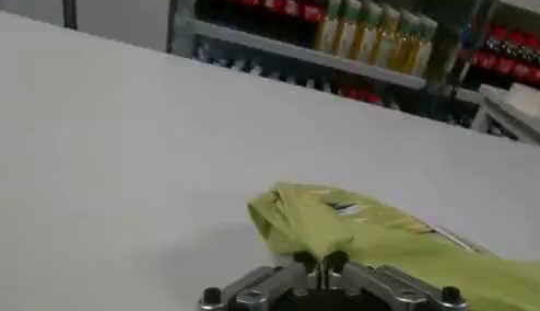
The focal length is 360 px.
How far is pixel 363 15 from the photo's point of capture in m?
1.247

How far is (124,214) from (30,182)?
77 mm

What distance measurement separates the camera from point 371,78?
1458 mm

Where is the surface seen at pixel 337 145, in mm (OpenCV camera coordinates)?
(87, -13, 455)

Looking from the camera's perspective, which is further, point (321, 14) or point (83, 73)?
point (321, 14)

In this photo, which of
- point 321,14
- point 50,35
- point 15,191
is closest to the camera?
point 15,191

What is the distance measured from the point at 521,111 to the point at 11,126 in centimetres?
110.4

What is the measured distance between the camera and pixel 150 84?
48.9 cm

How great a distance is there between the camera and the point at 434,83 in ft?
4.080

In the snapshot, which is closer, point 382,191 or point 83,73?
point 382,191

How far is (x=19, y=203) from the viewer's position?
0.264 metres

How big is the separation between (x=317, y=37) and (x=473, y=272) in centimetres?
112.6

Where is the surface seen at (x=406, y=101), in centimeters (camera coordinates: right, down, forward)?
(55.1, -21.8, 142.1)

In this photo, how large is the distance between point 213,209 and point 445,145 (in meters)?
0.398

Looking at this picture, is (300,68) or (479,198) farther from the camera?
(300,68)

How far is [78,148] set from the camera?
335 millimetres

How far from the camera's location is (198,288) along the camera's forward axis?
9.08 inches

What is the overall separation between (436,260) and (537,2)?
4.547ft

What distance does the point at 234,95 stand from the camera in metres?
0.521

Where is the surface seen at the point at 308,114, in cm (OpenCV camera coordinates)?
(5.8, -5.9, 52.5)

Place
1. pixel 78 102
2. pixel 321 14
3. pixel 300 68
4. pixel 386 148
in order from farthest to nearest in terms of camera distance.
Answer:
pixel 300 68 → pixel 321 14 → pixel 386 148 → pixel 78 102

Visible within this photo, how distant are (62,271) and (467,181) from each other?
44.1cm

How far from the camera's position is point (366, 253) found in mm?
252
